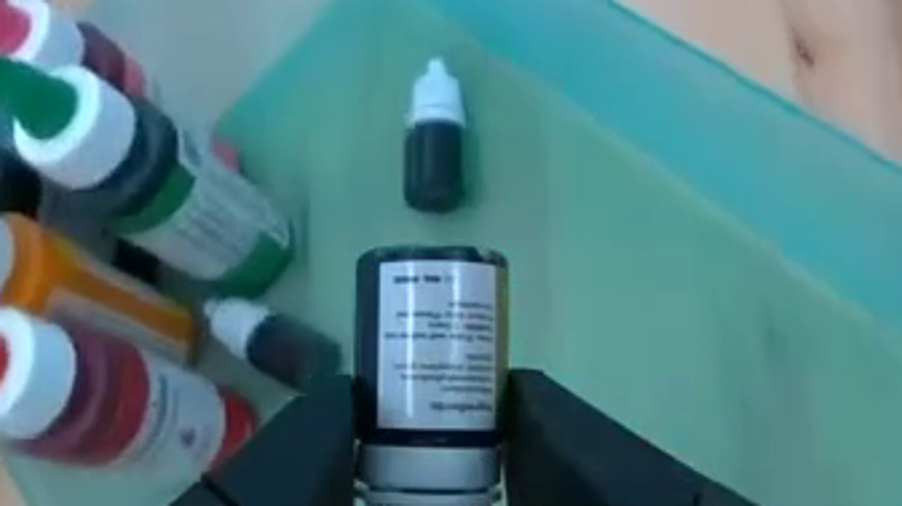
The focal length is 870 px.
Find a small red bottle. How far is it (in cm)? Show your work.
Pixel: (57, 389)
Edges: (49, 459), (84, 327)
Span in the image = sqrt((84 - 49)**2 + (459 - 327)**2) = 137 px
Physical span ~ 3.1 cm
Depth = focal length * physical span / span in the image = 870 * 3.1 / 137 = 19.7 cm
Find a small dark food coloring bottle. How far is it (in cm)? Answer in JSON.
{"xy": [437, 100], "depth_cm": 26.1}
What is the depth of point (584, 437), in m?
0.08
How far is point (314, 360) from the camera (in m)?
0.26
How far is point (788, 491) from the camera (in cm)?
20.5
